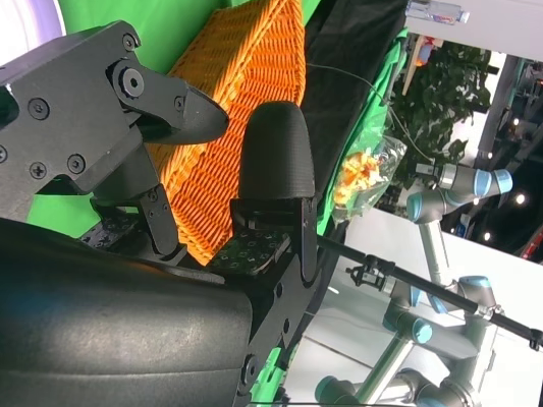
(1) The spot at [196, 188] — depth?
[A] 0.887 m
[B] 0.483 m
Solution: [B] 0.483 m
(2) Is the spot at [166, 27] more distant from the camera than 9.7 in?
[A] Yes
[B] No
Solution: [A] Yes
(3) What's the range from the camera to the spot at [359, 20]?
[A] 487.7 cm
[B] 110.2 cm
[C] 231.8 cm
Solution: [B] 110.2 cm
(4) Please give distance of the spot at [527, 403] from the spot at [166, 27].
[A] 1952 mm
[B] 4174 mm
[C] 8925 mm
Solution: [A] 1952 mm
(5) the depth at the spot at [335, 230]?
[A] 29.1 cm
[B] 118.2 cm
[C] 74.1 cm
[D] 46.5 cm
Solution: [B] 118.2 cm
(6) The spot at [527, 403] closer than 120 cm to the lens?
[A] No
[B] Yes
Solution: [A] No
